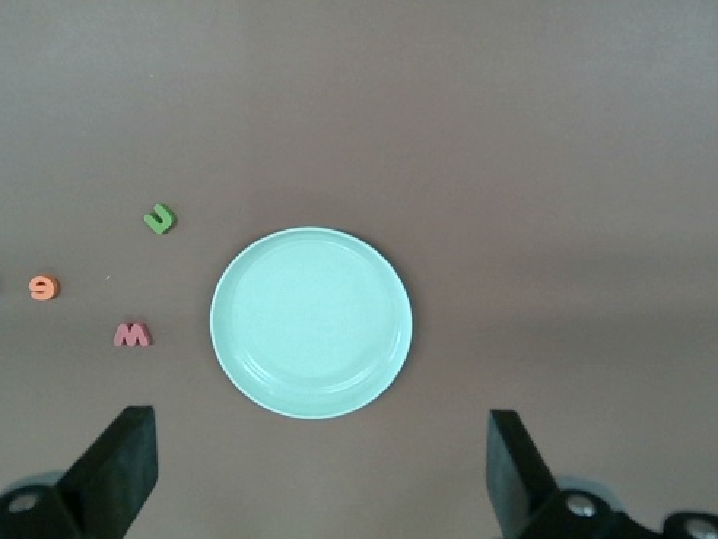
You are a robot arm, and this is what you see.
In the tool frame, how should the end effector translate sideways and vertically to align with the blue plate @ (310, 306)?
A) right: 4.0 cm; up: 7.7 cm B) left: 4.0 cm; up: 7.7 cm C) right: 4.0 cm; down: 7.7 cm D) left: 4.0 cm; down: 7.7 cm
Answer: D
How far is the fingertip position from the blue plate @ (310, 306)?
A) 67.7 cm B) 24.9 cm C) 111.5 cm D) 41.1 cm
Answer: D
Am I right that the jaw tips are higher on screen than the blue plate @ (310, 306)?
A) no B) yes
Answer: A
